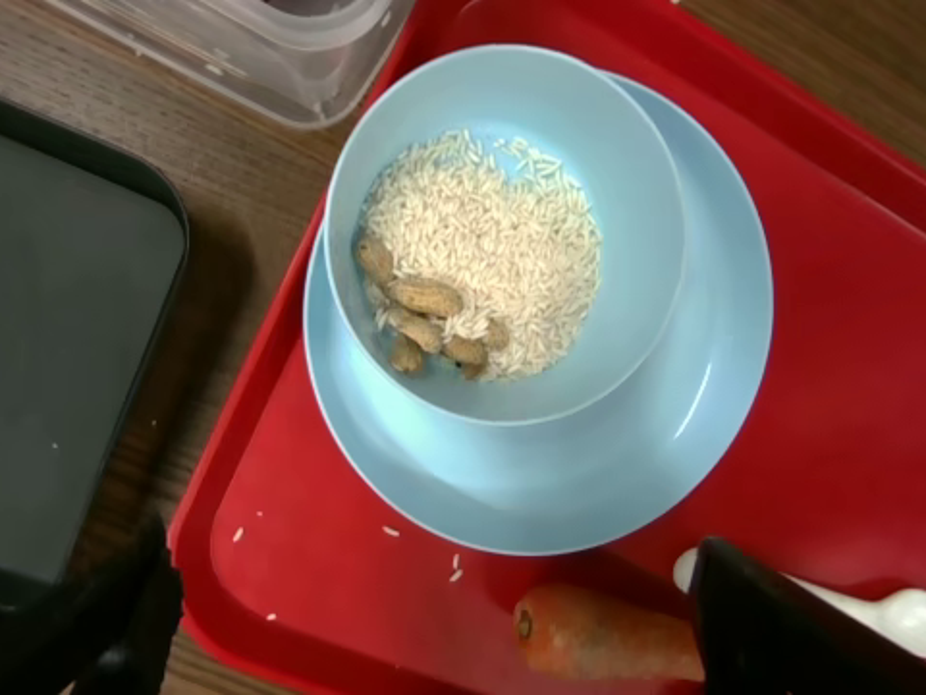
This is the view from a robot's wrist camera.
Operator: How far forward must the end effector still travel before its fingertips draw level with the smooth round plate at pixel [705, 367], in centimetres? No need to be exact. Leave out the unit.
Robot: 16
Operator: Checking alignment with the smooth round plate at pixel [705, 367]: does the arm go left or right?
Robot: right
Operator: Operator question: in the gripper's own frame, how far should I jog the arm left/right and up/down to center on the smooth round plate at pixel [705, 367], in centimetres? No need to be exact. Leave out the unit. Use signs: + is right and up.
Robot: [12, -5]
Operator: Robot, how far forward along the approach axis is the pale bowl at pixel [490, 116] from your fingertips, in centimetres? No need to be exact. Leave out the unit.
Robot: 18
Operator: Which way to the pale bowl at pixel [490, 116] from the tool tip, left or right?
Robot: right
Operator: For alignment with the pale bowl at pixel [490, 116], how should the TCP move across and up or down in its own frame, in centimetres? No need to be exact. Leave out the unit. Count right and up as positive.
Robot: [2, 5]
